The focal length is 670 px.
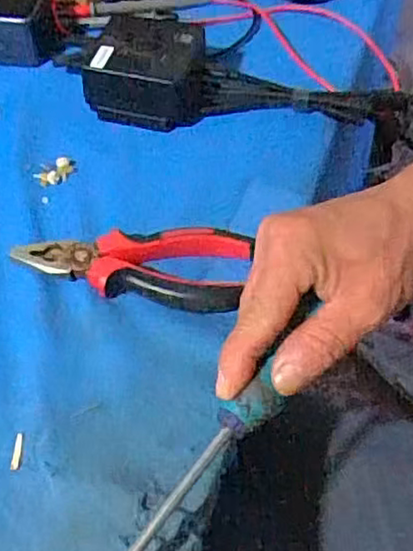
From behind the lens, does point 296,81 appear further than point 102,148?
Yes

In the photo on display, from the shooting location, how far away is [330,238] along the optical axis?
12.37 inches

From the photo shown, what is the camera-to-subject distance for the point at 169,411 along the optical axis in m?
0.370

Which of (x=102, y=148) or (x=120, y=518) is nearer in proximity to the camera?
(x=120, y=518)

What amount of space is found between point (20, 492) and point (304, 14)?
463 mm

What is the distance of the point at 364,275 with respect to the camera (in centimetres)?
31.7

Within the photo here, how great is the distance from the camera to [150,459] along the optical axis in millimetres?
355

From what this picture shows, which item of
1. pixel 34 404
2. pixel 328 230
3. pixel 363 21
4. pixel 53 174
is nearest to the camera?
pixel 328 230

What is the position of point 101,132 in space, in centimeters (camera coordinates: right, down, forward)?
(-8.1, -10.9, 50.2)

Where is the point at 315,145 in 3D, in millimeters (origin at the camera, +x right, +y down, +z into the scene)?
(83, -100, 510)

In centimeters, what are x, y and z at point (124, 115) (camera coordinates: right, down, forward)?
(-6.2, -12.1, 49.6)

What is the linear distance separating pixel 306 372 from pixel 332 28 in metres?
0.416

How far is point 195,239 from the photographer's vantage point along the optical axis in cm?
41.9

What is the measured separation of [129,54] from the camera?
48.0cm

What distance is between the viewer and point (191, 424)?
363 mm

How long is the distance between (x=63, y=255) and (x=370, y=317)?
0.194 metres

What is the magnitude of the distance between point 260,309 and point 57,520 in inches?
5.80

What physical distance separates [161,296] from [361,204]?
5.40 inches

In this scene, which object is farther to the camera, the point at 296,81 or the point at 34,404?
the point at 296,81

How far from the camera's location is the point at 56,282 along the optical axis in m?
0.412

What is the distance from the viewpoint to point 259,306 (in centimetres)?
31.7

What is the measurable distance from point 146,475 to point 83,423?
4.6 centimetres

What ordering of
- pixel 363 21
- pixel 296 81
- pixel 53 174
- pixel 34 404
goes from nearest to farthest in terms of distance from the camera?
1. pixel 34 404
2. pixel 53 174
3. pixel 296 81
4. pixel 363 21
